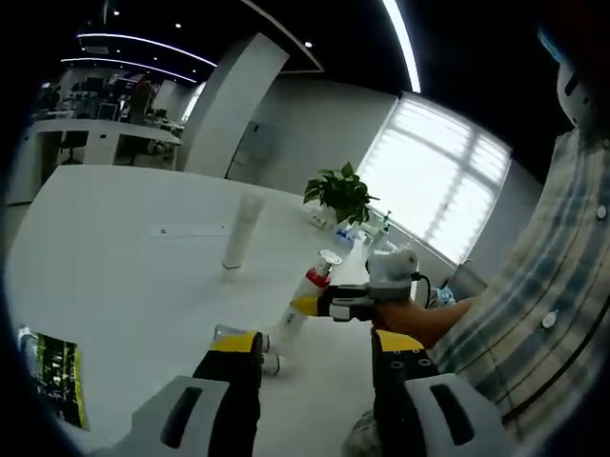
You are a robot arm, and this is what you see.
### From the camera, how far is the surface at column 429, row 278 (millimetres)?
I'd estimate 2052 millimetres.

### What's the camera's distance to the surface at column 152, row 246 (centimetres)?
Depth: 33.4 centimetres.

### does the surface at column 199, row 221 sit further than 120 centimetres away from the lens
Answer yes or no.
No

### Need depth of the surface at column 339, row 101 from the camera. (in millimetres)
2451 millimetres or so.

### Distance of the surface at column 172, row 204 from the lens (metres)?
I'd say 0.524 metres.

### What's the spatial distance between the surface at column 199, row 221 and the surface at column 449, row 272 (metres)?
Best guess: 2.396 metres.

